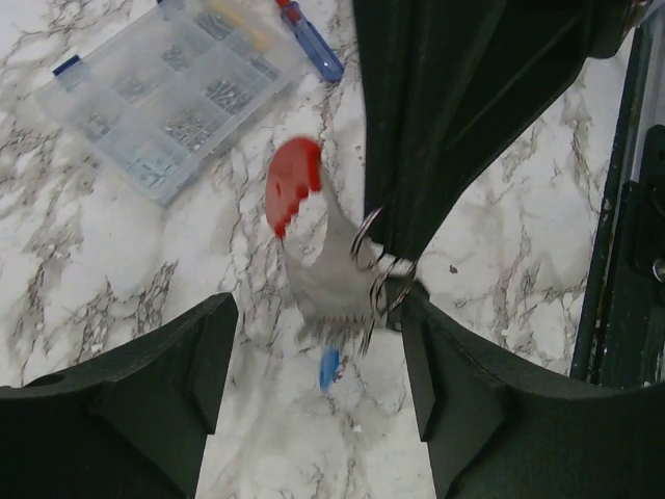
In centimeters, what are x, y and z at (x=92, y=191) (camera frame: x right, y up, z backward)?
(-21.7, 5.6, -36.0)

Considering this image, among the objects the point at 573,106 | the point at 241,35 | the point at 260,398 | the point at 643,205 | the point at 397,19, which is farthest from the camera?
the point at 573,106

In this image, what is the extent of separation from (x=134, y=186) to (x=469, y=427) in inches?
13.00

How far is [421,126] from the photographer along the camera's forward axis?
0.329 feet

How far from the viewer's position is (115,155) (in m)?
0.330

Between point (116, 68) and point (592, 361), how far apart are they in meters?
0.522

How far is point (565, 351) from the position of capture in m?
0.392

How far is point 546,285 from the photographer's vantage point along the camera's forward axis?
1.343 ft

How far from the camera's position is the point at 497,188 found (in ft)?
1.420

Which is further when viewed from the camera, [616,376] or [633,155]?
[633,155]

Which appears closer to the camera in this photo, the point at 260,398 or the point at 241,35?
the point at 260,398

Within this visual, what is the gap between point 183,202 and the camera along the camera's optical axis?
371mm

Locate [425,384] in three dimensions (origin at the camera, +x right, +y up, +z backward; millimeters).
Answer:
(25, -37, -115)

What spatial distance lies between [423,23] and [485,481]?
3.69 inches

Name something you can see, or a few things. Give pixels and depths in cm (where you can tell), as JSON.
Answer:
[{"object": "keys", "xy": [330, 286]}, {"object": "clear plastic parts box", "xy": [171, 99]}, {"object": "small wire keyring", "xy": [372, 247]}, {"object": "blue-handled screwdriver", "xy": [312, 47], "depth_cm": 42.7}]

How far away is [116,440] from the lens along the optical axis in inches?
2.72

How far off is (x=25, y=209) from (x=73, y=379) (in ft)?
1.169

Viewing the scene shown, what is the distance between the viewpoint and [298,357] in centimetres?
34.9
